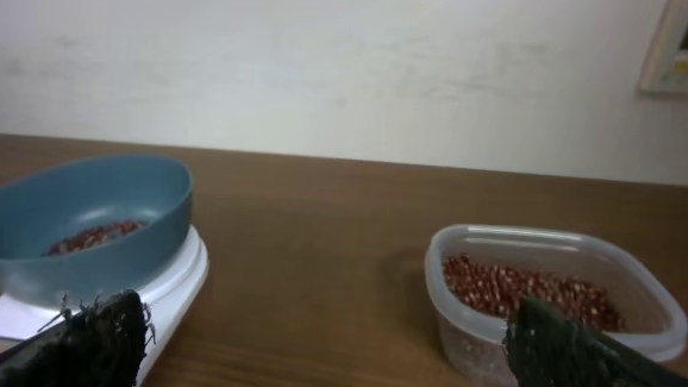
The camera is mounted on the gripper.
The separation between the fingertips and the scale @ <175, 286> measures 27.6 centimeters.
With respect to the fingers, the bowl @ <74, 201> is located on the left.
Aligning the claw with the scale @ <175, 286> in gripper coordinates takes 13.5 centimeters left and 15.4 centimeters down.
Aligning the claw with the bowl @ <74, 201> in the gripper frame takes 25.2 centimeters left and 11.0 centimeters down.
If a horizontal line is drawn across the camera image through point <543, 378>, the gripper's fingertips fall above it.
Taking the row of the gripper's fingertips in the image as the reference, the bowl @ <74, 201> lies above it.
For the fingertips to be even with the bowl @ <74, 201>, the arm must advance 25.3 centimeters.
